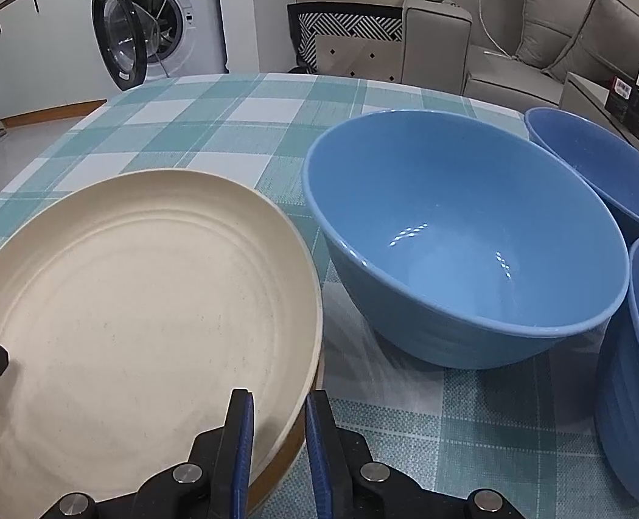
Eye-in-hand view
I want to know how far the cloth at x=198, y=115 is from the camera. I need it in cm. 42.2
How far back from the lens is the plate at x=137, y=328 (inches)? 6.5
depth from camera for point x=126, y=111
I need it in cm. 46.0
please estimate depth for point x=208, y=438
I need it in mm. 86
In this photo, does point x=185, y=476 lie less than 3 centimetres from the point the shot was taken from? nope
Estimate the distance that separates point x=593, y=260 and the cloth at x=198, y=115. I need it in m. 0.430
